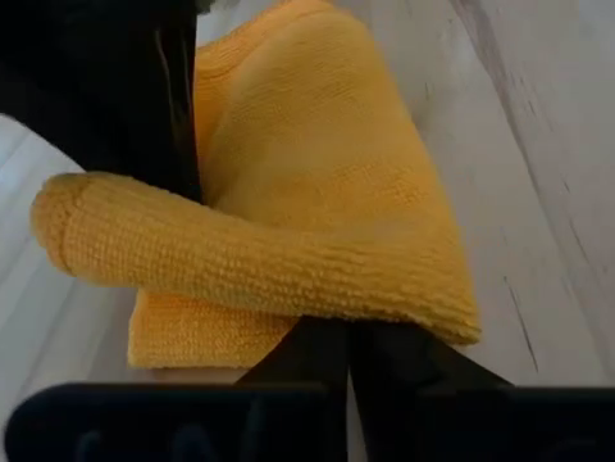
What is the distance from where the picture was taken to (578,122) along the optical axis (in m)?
0.124

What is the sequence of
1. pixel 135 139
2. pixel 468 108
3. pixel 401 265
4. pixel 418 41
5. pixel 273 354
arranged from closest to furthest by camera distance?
pixel 273 354 → pixel 401 265 → pixel 135 139 → pixel 468 108 → pixel 418 41

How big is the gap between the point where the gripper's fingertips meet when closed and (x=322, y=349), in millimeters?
41

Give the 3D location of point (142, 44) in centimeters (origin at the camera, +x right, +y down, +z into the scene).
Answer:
(-4.0, -4.6, 10.2)

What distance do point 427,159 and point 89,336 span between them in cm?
11.3

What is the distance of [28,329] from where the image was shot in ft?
0.431

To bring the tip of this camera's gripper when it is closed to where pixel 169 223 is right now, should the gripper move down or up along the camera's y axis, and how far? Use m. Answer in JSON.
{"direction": "up", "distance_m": 0.022}

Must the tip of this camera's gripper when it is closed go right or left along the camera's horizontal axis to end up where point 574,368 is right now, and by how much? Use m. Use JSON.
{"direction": "right", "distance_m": 0.043}

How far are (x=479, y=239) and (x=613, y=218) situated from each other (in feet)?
0.106

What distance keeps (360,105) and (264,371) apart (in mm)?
96

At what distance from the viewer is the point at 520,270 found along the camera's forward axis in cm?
10.0

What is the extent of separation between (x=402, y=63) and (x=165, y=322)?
13.4 centimetres

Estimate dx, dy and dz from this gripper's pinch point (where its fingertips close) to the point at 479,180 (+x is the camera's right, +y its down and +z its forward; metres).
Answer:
(0.038, -0.035, 0.011)

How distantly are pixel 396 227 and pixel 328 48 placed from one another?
76mm

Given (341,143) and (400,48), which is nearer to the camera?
(341,143)

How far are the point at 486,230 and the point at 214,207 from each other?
0.083 m

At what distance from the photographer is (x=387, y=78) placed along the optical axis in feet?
0.470

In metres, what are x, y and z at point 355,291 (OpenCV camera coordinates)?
(0.010, 0.013, 0.087)

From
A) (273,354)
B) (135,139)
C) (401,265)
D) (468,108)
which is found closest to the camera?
(273,354)

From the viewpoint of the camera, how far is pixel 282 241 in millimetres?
94

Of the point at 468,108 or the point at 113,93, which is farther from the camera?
the point at 468,108

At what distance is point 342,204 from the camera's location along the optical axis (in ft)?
0.372

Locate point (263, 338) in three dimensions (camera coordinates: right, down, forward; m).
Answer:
(-0.012, 0.028, 0.110)

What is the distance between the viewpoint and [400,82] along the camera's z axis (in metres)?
0.162

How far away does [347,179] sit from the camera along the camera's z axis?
117mm

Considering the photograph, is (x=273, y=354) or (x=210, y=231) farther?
(x=210, y=231)

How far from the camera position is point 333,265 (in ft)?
0.292
